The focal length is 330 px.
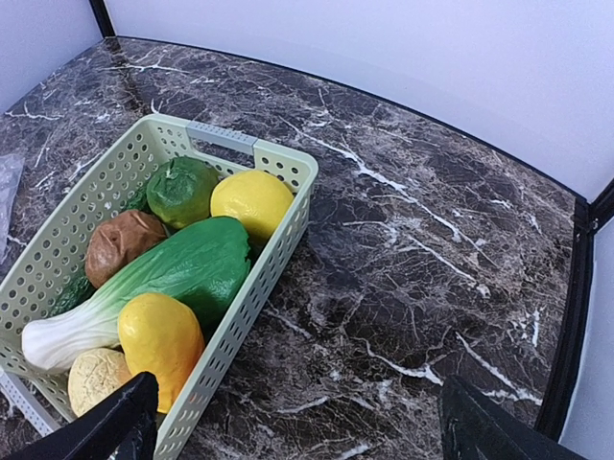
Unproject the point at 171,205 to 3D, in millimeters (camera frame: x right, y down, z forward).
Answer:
(-118, -23, 291)

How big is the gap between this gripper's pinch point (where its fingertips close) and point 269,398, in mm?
174

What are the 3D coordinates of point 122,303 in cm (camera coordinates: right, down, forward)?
(-13.4, 5.5, 22.2)

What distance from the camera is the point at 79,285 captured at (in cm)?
27.2

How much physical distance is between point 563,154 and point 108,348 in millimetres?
585

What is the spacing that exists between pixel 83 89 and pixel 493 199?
0.742 m

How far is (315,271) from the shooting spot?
30.5 centimetres

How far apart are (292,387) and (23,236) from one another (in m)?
0.398

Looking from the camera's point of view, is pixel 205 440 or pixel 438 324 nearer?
pixel 205 440

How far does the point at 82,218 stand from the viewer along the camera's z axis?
28.2 cm

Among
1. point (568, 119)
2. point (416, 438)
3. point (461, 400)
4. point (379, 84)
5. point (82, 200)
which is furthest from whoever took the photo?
point (379, 84)

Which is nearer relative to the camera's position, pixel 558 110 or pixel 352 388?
pixel 352 388

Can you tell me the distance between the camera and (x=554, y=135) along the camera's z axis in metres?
0.343

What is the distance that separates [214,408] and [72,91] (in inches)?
26.32

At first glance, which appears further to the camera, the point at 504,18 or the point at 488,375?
the point at 504,18

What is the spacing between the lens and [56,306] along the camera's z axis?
26.3 centimetres

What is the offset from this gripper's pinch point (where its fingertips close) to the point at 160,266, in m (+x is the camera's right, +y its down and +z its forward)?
(-0.102, -0.025, 0.134)

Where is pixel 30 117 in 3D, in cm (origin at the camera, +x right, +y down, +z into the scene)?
(-56.7, -24.0, 50.6)

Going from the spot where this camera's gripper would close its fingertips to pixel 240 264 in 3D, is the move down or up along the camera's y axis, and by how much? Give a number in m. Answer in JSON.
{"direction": "up", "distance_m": 0.029}

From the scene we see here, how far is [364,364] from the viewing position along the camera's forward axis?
0.256 m

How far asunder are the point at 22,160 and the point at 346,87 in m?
0.567

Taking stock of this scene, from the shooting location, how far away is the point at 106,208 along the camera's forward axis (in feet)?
1.000

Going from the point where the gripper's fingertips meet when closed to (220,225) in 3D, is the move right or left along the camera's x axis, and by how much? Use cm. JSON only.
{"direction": "left", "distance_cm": 5.8}

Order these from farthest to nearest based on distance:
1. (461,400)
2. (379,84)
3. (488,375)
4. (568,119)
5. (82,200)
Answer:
(379,84) → (568,119) → (82,200) → (488,375) → (461,400)

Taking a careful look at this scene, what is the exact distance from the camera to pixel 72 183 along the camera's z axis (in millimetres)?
385

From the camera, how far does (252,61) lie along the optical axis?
20.61 inches

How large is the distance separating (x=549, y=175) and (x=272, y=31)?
503mm
